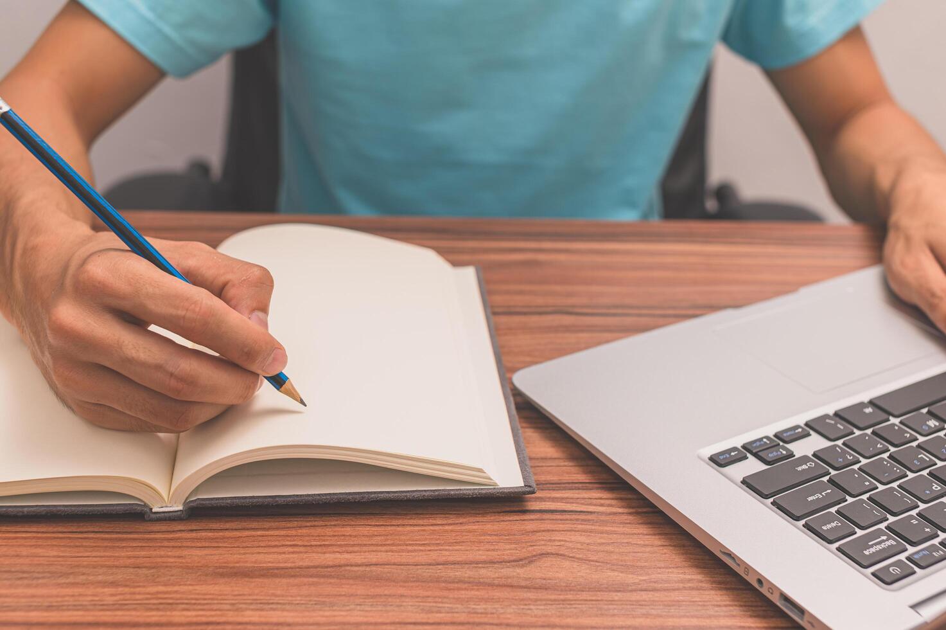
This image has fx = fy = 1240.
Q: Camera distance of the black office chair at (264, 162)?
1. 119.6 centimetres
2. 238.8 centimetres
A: 1.
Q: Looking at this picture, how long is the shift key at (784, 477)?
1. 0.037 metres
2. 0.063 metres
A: 1.
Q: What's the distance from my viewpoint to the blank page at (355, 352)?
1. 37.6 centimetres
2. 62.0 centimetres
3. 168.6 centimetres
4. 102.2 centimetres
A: 2.
